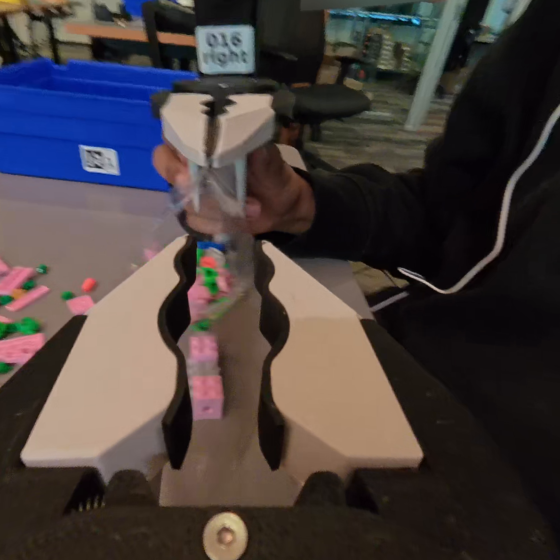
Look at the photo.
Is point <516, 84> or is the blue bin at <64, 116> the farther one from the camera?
The blue bin at <64, 116> sits farther back.
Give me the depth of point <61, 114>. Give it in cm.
Maybe 37.9 cm.
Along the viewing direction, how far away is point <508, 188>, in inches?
10.5 in from the camera.
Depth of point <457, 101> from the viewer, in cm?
About 33.4 cm.
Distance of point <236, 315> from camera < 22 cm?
Nope
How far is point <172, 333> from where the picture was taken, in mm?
Maybe 87 mm.
